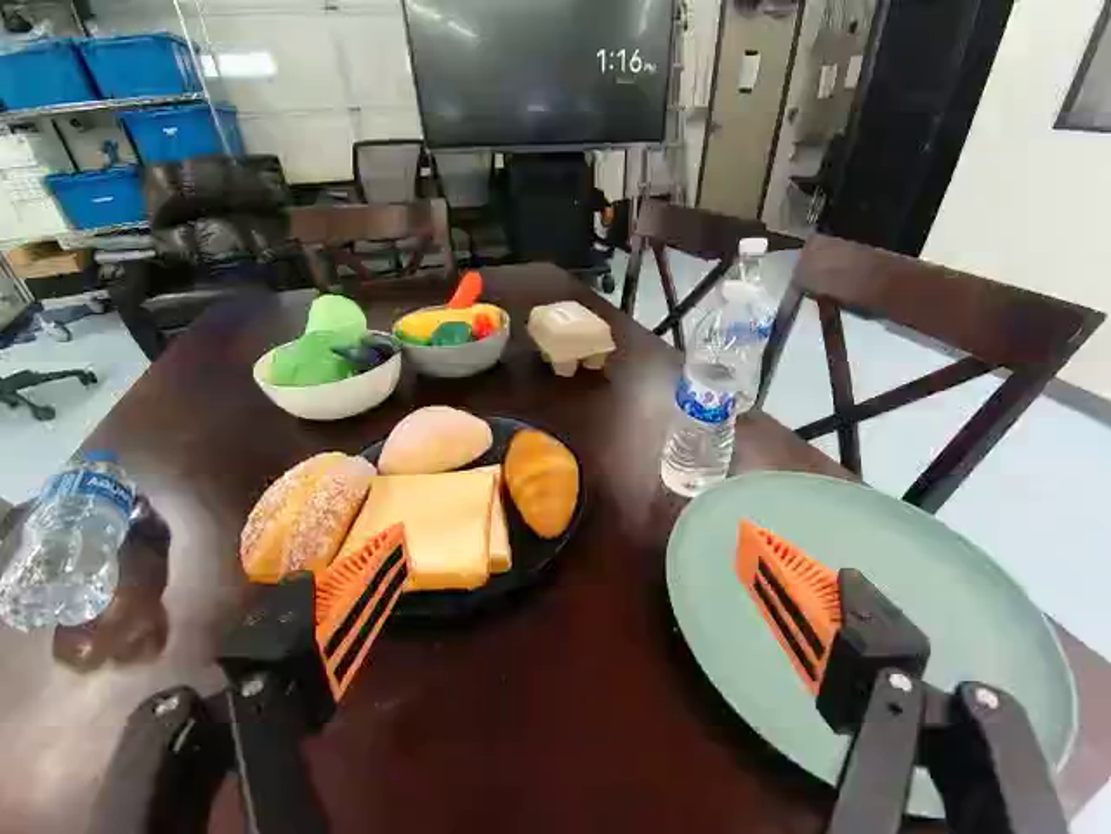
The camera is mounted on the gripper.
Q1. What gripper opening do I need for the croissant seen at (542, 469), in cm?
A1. Roughly 6.4 cm

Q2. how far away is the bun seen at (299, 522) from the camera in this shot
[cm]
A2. Roughly 28.6 cm

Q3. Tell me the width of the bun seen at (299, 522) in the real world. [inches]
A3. Roughly 2.5 in

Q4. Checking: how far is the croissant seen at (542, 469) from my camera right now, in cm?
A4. Roughly 36.3 cm

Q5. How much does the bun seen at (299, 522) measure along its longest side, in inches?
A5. Roughly 4.3 in

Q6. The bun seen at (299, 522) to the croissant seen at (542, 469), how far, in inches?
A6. Roughly 7.2 in

